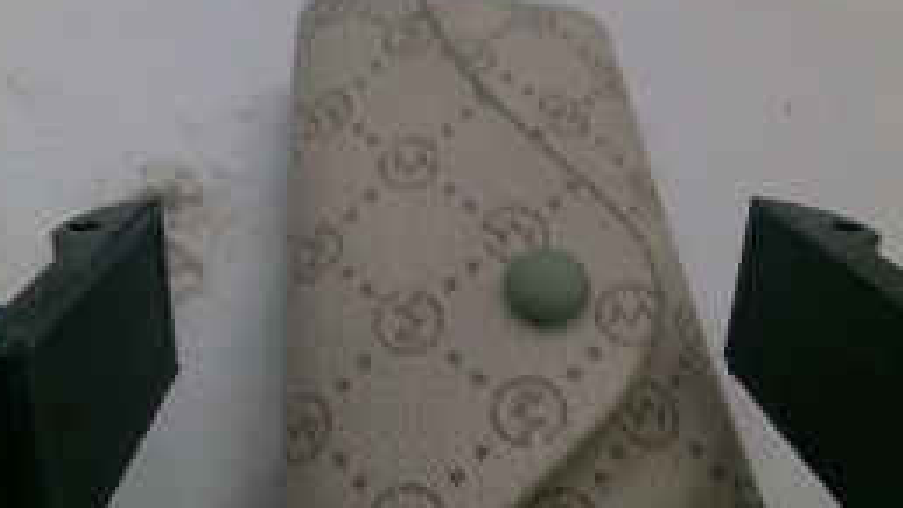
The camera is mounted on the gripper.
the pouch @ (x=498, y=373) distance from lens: 9.0 centimeters
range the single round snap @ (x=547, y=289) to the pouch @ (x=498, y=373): 1.2 centimeters
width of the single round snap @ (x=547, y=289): 1.0 centimeters
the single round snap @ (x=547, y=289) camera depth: 9.3 centimeters
